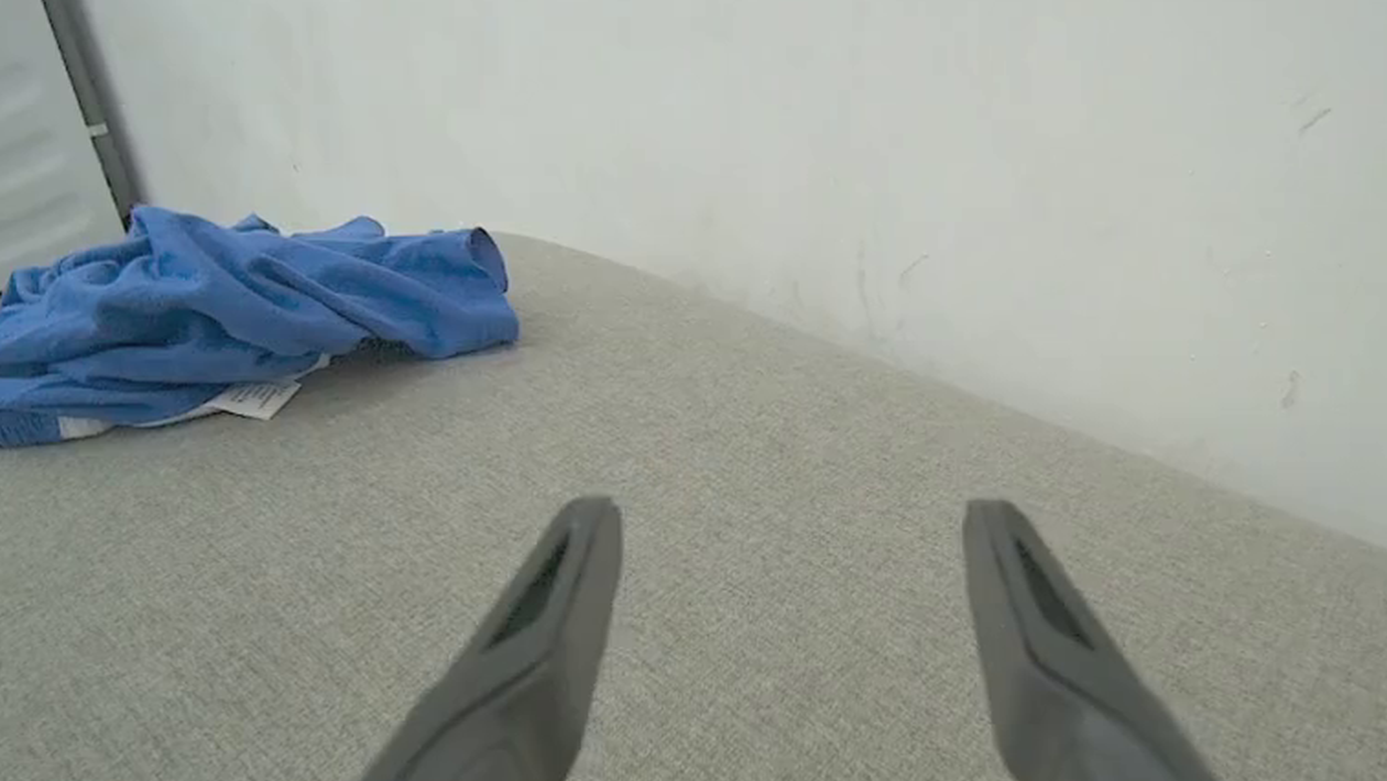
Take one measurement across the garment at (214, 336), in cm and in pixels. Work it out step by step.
Physical size ≈ 7.7 cm
Opposite edges: (199, 217), (224, 411)
Size in the image = sqrt((224 - 199)^2 + (411 - 217)^2) = 196 px
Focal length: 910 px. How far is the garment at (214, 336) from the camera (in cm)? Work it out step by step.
Distance = focal length * physical size / size in the image = 910 * 7.7 / 196 = 35.8 cm
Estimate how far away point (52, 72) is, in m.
1.365
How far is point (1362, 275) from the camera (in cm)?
40.4
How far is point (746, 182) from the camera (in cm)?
63.1
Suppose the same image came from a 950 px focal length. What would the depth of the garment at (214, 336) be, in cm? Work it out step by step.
Distance = focal length * physical size / size in the image = 950 * 7.7 / 196 = 37.3 cm
